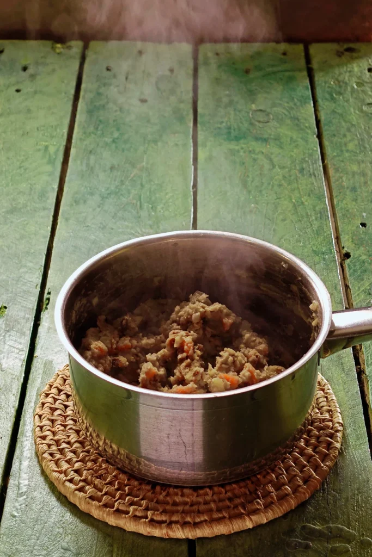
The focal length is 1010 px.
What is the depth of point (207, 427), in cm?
58.9
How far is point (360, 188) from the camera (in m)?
0.93
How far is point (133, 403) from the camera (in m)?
0.59
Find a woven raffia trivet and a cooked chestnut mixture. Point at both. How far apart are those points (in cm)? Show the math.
Woven raffia trivet: at (179, 502), depth ≈ 62.0 cm
Cooked chestnut mixture: at (180, 348), depth ≈ 67.2 cm
Difference in the image plane ≈ 9.1 cm
Depth difference = 67.2 - 62.0 = 5.2 cm
Total distance = sqrt(difference in the image plane^2 + depth difference^2) = sqrt(9.1^2 + 5.2^2) = 10.5 cm
